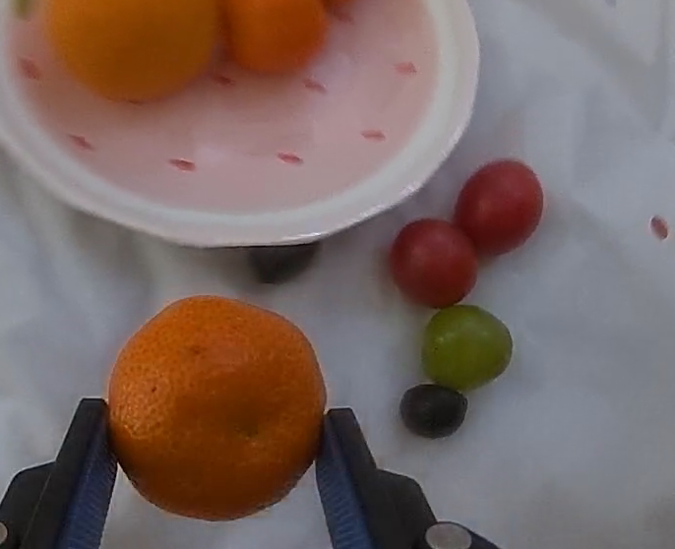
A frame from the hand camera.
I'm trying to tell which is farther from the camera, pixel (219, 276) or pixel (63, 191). pixel (219, 276)
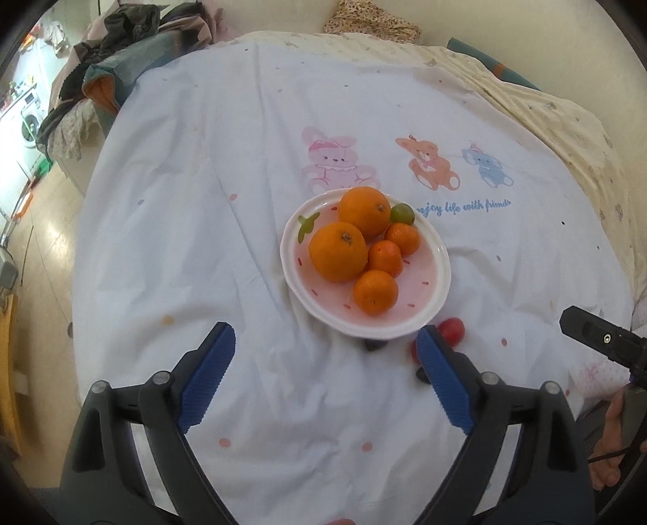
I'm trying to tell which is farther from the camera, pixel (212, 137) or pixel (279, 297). pixel (212, 137)
